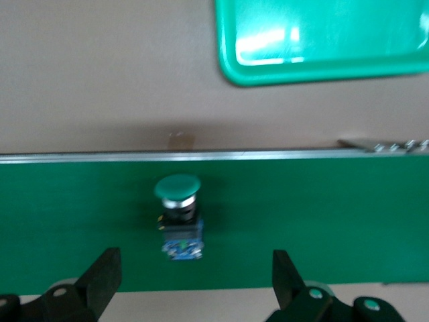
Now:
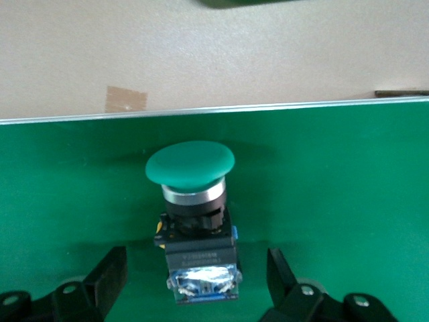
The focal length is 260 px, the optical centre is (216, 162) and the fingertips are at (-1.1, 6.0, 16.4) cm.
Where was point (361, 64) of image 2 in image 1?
[331, 123]
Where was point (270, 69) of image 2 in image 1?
[271, 124]
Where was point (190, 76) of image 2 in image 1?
[222, 128]
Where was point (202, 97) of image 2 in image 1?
[229, 141]
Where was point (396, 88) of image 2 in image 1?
[352, 138]
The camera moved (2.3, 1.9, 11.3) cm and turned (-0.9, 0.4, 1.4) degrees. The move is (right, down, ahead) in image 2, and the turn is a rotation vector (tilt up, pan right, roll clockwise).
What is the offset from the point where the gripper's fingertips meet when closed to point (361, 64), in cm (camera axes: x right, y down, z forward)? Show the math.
Match in image 1: (331, 123)
Lens distortion: small
Without the rotation = (331, 123) rotated by (0.9, -0.4, -1.4) degrees = (328, 116)
Shift in y = 116 - 64 = 52 px
Pixels from centre = 116 - 162 = -46 px
Depth = (focal length * move down - pixels from centre * move ahead) / shift = (260 * 1.9 - (-46) * 11.3) / 52 = (494 - (-519.8)) / 52 = 1013.8 / 52 = 19.5 cm
Right of the camera: about 11.1 cm
Down from the camera: about -7.4 cm
From the fingertips = (right, down, depth) - fingertips = (11.1, -7.4, 19.5) - (-1.1, 6.0, 16.4) = (12.2, -13.4, 3.1) cm
Between the fingers? no
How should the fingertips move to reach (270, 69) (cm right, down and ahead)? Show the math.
Match in image 1: (271, 124)
Lens distortion: small
Without the rotation = (271, 124) rotated by (0.9, -0.4, -1.4) degrees = (268, 119)
Shift in y = 119 - 69 = 50 px
Pixels from centre = 119 - 162 = -43 px
Depth = (focal length * move down - pixels from centre * move ahead) / shift = (260 * 1.9 - (-43) * 11.3) / 50 = (494 - (-485.9)) / 50 = 979.9 / 50 = 19.6 cm
Right of the camera = (x - centre x) * depth / focal length = (270 - 216) * 19.6 / 260 = 4.1 cm
Down from the camera = (y - centre y) * depth / focal length = (69 - 162) * 19.6 / 260 = -7.0 cm
From the fingertips = (right, down, depth) - fingertips = (4.1, -7.0, 19.6) - (-1.1, 6.0, 16.4) = (5.2, -13.0, 3.2) cm
Between the fingers? no
